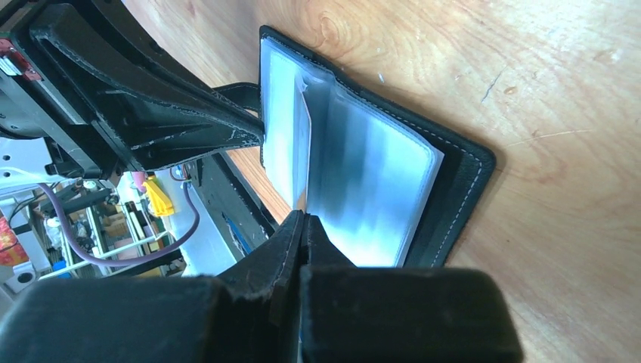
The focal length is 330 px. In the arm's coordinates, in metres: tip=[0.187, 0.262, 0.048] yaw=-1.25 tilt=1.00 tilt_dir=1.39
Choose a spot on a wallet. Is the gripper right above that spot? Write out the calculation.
Wallet: pixel (368, 166)
Going straight down, the gripper lands at: (345, 202)
Error right in the picture ≈ 0.014 m
Error up in the picture ≈ 0.024 m
Picture right, in the arm's axes = (cos(yaw), sin(yaw)) = (cos(-1.25), sin(-1.25)) = (0.315, -0.949)
Picture up, in the arm's axes = (-sin(yaw), cos(yaw)) = (0.949, 0.315)
Move = error right × picture right + error up × picture up = 0.014 × (0.315, -0.949) + 0.024 × (0.949, 0.315) = (0.027, -0.006) m
New position = tip + move = (0.187, 0.262) + (0.027, -0.006) = (0.214, 0.256) m
Length of the move = √(0.027² + (-0.006)²) = 0.028 m
Lined up (within 0.02 m)? 0.028 ≥ 0.02, so no
